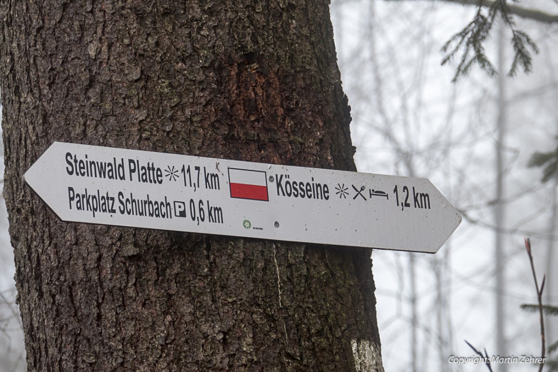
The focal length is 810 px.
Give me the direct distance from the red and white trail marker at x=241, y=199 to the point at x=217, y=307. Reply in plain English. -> Straight line: 15.2 centimeters.
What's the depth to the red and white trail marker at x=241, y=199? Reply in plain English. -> Around 109.8 centimeters.
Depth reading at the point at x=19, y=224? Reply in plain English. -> The depth is 113.0 centimeters.
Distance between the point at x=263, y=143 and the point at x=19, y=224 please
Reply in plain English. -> It's about 36.0 centimeters.
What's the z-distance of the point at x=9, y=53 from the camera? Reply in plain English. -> 116.8 centimeters, roughly.
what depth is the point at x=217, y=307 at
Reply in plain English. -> 104.4 centimeters, roughly.
